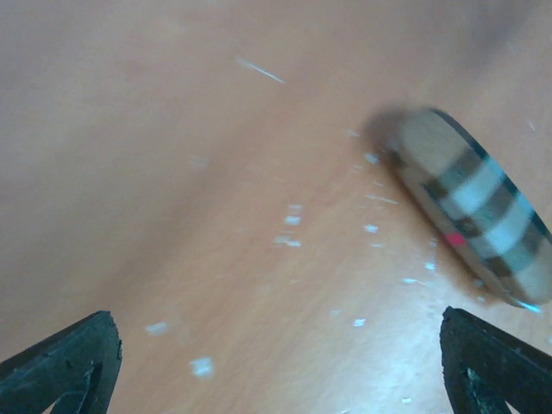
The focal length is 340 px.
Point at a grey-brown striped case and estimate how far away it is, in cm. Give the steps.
Position in the image: (489, 223)
Endpoints: (444, 236), (510, 182)
Size in pixels = √((510 - 444)² + (236 - 182)²) = 85 px
Physical size ≈ 5.6 cm
Distance = focal length · physical size / size in pixels = 340 · 5.6 / 85 = 22.4 cm
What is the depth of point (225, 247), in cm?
23.6
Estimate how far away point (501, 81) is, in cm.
29.9
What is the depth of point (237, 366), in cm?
21.9
